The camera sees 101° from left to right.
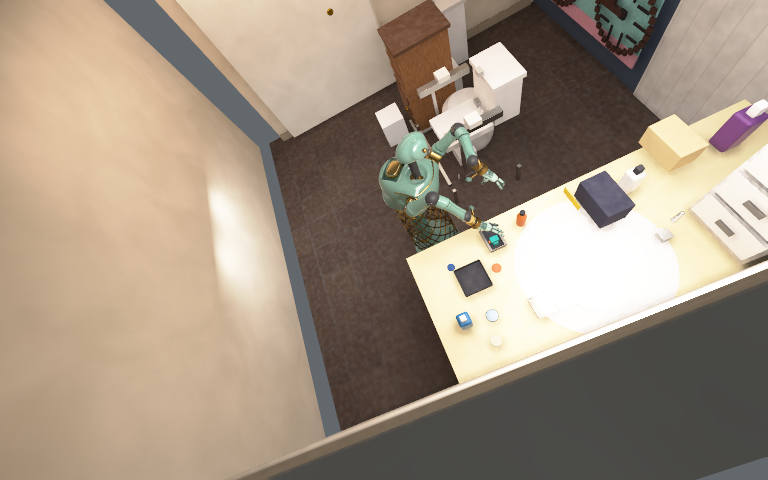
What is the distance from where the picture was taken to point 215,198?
8.668 feet

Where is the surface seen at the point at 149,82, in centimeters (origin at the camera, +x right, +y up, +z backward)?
(-184.9, 124.2, -251.5)

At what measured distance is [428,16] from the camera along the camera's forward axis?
253.4 cm

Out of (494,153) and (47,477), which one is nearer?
(47,477)

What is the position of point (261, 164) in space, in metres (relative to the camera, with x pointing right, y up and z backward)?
(-1.489, 0.918, -3.878)

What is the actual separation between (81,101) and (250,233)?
1.41 m

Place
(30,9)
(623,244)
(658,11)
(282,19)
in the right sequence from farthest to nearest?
(282,19) > (658,11) > (30,9) > (623,244)

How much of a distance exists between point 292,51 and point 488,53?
183.6 cm

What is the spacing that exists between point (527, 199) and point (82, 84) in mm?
3205

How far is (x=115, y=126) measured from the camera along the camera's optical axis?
198.3cm

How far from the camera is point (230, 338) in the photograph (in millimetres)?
2082

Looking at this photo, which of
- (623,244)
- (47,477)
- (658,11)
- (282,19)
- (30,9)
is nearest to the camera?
(47,477)

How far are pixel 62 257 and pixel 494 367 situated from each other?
2023 millimetres

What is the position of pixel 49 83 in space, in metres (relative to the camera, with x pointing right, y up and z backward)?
(-1.772, 0.829, -1.690)

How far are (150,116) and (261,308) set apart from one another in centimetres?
164.1

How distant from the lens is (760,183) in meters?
1.20

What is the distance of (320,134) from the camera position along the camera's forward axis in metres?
3.82

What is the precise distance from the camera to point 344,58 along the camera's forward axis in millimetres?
3284

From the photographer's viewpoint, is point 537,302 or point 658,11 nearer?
point 537,302

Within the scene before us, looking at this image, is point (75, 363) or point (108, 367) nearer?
point (75, 363)

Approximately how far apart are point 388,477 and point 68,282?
5.850 feet

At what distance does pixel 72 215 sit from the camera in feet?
4.89

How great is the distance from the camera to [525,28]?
135.57 inches
